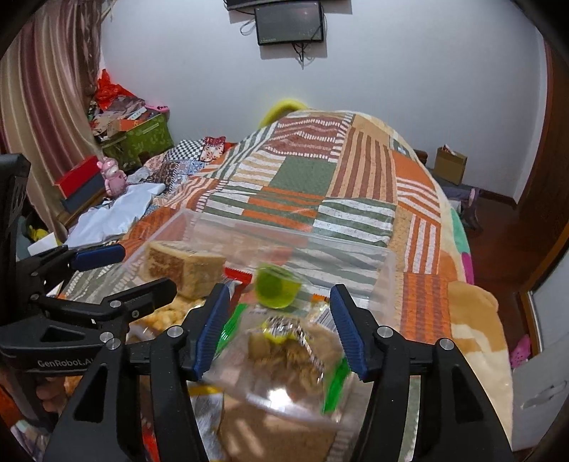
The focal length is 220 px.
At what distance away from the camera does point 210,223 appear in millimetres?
357

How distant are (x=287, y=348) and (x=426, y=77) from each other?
5.234 ft

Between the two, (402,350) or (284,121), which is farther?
(284,121)

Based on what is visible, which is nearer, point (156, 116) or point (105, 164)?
point (105, 164)

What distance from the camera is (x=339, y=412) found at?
0.136m

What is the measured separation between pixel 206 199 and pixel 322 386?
357 millimetres

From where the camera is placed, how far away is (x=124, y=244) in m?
0.334

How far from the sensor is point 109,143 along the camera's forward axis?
1128 mm

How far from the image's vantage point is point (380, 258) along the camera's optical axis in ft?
0.925

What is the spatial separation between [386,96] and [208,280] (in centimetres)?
147.7

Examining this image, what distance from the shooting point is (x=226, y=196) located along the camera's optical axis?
38.2 centimetres

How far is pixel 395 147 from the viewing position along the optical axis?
0.532 m

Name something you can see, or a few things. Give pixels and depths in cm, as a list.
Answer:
- biscuit bag (285,352): 12.4 cm
- green jelly cup (275,286): 21.2 cm

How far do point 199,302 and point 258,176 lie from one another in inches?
12.08

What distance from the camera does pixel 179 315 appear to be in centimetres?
16.4

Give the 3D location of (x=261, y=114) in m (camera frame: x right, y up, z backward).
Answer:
(-0.152, 0.808, -1.376)

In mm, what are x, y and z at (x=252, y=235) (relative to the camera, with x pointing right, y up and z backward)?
(-48, -6, -325)

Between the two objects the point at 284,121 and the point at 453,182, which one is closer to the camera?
the point at 284,121
